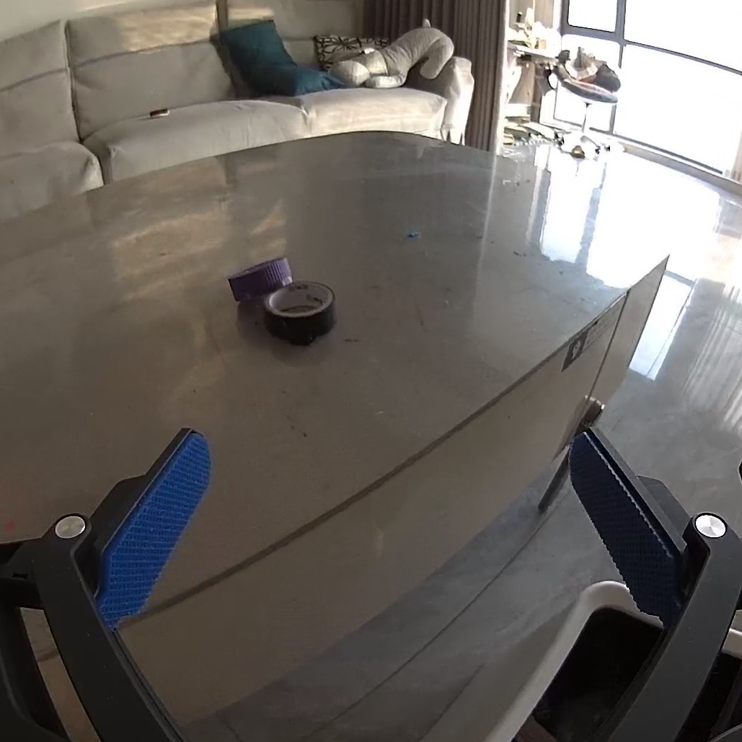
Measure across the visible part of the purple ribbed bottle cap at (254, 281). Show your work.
Physical size ~ 4.5 cm
Opposite edges: (231, 290), (290, 269)
Size in the image = sqrt((290 - 231)**2 + (290 - 269)**2) = 63 px
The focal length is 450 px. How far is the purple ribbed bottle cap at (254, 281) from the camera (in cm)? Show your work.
Depth = focal length * physical size / size in the image = 450 * 4.5 / 63 = 32.1 cm
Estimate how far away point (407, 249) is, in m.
0.408
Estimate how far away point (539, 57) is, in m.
2.877
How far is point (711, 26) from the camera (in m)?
2.236
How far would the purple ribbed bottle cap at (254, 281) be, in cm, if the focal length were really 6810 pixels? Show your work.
Depth = focal length * physical size / size in the image = 6810 * 4.5 / 63 = 486.4 cm
